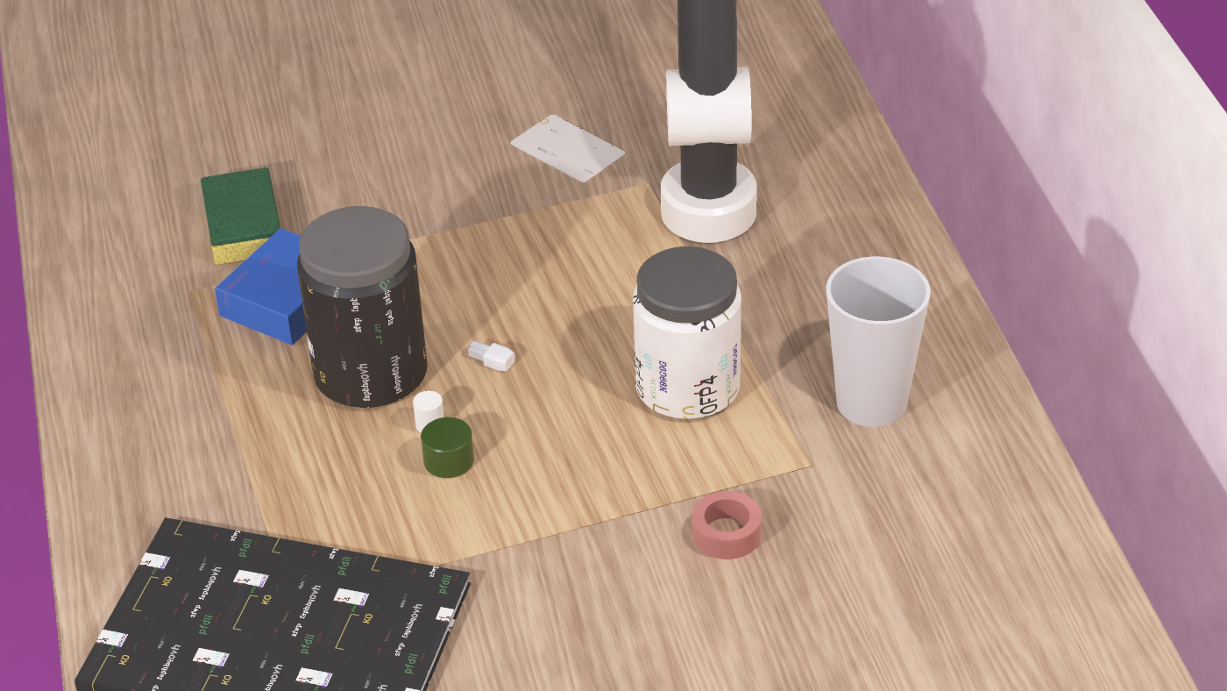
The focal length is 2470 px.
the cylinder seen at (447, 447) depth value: 178 cm.
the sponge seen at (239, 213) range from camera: 199 cm.
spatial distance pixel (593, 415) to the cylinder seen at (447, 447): 12 cm.
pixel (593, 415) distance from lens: 184 cm.
